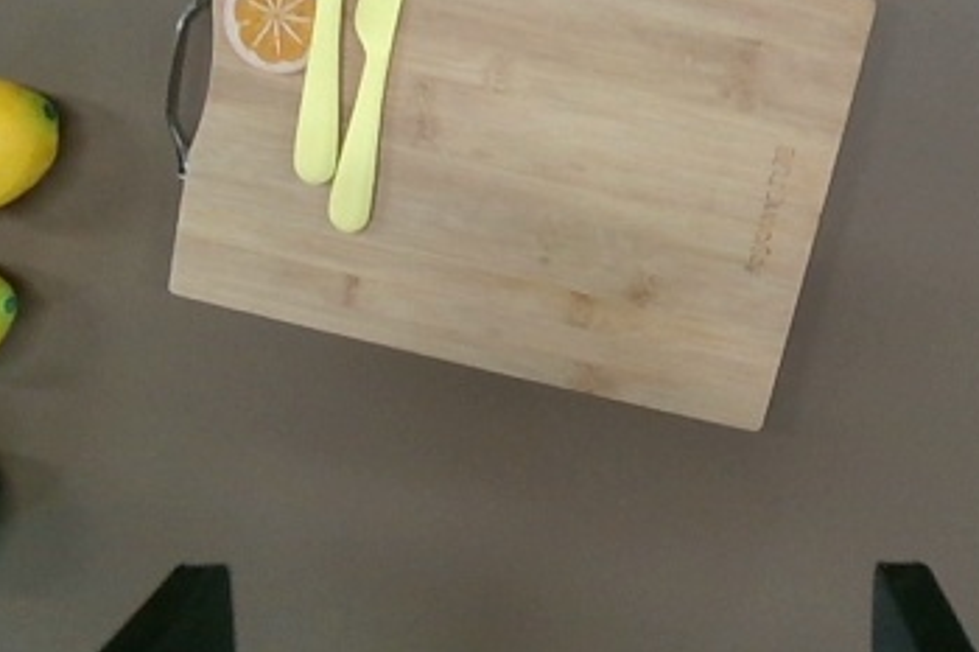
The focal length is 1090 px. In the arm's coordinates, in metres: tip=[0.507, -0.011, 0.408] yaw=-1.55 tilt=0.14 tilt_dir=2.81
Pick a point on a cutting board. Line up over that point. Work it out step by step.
Cutting board: pixel (619, 110)
Spot straight below the gripper: (641, 130)
Error right in the image ≈ -0.011 m
Error up in the image ≈ 0.010 m
Image right, in the arm's axes = (cos(yaw), sin(yaw)) = (cos(-1.55), sin(-1.55)) = (0.021, -1.000)
Image up, in the arm's axes = (-sin(yaw), cos(yaw)) = (1.000, 0.021)
Move = error right × image right + error up × image up = -0.011 × (0.021, -1.000) + 0.010 × (1.000, 0.021) = (0.010, 0.011) m
Goal = tip + move = (0.507, -0.011) + (0.010, 0.011) = (0.517, 0.000) m
Length of the move = √(0.010² + 0.011²) = 0.015 m
Lined up already (within 0.02 m)? 0.015 < 0.02, so yes
